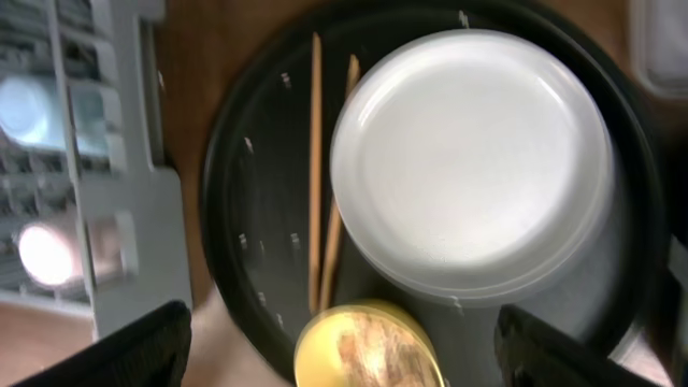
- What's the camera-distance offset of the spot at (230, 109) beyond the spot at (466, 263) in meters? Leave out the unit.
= 0.050
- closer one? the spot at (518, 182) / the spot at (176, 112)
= spot at (518, 182)
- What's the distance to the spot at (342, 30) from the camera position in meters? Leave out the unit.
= 0.285
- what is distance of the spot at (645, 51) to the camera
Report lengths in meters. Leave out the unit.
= 0.215
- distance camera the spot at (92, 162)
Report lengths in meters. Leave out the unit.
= 0.300
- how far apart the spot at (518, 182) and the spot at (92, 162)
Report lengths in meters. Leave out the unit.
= 0.347
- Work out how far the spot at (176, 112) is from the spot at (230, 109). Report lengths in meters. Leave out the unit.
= 0.082
